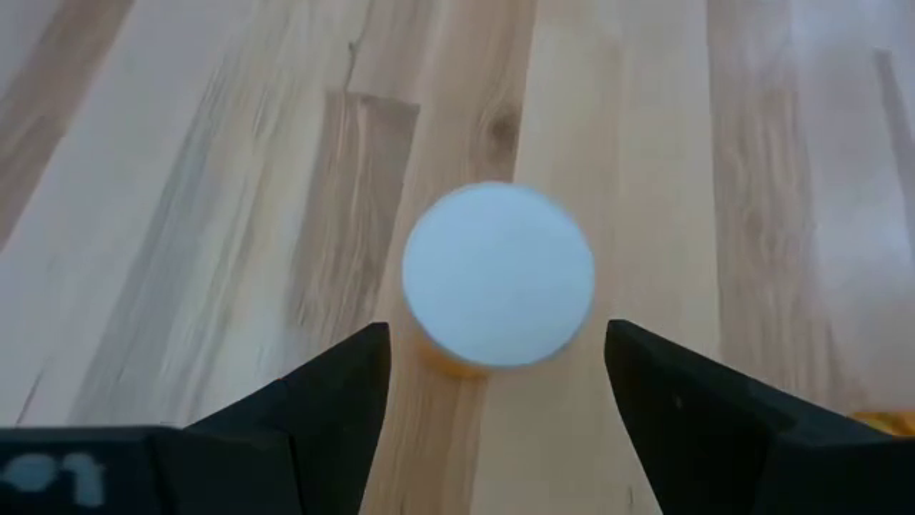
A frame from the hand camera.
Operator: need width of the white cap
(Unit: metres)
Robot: 0.05 m.
